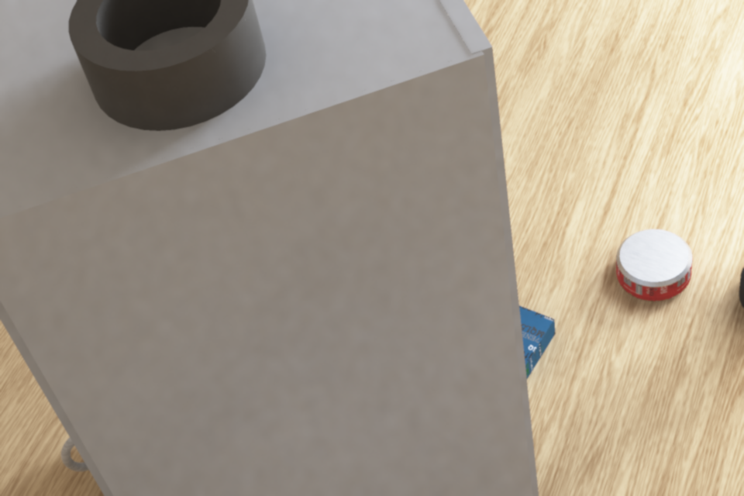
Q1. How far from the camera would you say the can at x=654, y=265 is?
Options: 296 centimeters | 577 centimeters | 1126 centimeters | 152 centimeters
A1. 152 centimeters

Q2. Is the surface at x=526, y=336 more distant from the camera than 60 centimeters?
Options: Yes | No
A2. Yes

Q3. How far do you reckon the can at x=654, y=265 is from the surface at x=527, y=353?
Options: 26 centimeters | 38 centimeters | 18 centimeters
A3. 18 centimeters

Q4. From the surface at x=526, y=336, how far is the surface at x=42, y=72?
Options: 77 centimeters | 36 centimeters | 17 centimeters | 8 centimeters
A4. 77 centimeters

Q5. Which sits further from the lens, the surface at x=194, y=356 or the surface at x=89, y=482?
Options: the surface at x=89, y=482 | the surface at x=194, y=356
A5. the surface at x=89, y=482

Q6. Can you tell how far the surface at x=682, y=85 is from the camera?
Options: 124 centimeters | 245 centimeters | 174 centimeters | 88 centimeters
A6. 174 centimeters

